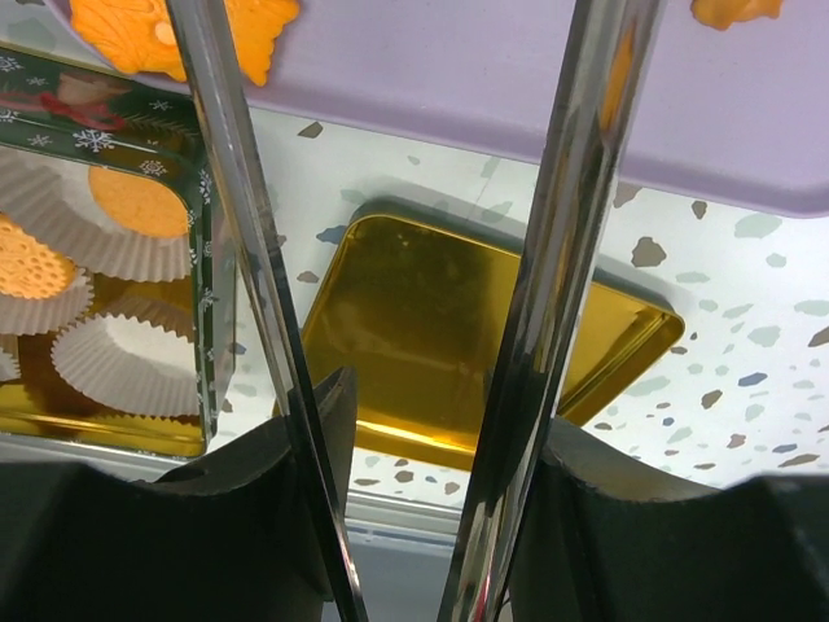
Q: How far away along the pointing direction is the purple tray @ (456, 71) from the gripper fingertips?
a) 5.0 centimeters b) 2.7 centimeters c) 17.9 centimeters d) 9.5 centimeters
A: d) 9.5 centimeters
Q: How much lateral travel brings the tool tip in line with the orange cookie @ (139, 204)?
a) 11.1 centimeters to the left b) 11.1 centimeters to the right
A: a) 11.1 centimeters to the left
Q: Sideways distance, fingertips to the gold-lined tin @ (409, 307)?
A: 0.6 centimeters to the left
